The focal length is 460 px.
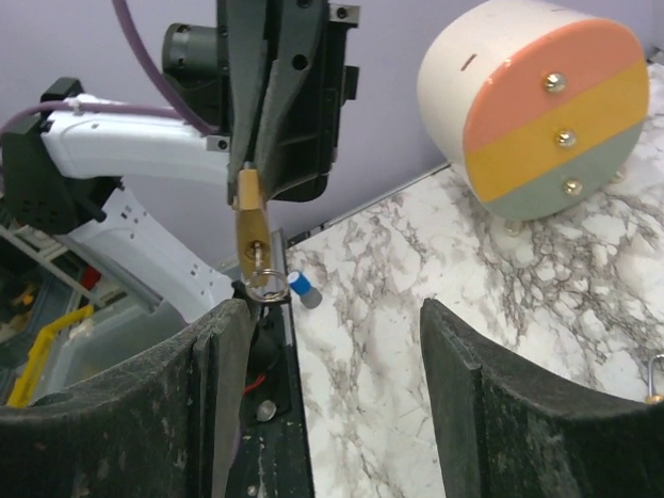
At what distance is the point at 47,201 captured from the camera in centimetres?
43.1

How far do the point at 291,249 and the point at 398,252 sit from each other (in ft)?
0.741

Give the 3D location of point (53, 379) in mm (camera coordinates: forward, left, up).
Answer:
(945, 559, -262)

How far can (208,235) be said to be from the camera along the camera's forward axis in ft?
2.951

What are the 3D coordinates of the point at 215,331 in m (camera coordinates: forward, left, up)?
(0.114, 0.028, -0.020)

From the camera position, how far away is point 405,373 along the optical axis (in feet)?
1.905

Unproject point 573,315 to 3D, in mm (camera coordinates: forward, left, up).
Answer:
(523, -281, -77)

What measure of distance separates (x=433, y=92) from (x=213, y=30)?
334 mm

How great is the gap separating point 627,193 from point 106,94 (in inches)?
29.63

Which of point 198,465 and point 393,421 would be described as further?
point 393,421

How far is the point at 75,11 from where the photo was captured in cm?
62.5

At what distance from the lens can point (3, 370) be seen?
2.447 m

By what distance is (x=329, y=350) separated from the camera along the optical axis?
2.176ft

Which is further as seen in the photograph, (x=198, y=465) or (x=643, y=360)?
(x=643, y=360)

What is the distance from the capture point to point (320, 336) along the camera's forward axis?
27.10 inches

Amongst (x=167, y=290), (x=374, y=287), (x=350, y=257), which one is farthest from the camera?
(x=350, y=257)

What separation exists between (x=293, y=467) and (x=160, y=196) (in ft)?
1.693

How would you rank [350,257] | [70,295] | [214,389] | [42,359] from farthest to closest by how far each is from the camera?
[70,295] > [42,359] > [350,257] > [214,389]

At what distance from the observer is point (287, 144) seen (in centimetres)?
25.1

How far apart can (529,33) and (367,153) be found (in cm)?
38.6

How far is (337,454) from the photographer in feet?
1.813

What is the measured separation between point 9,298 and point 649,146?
3.280 meters
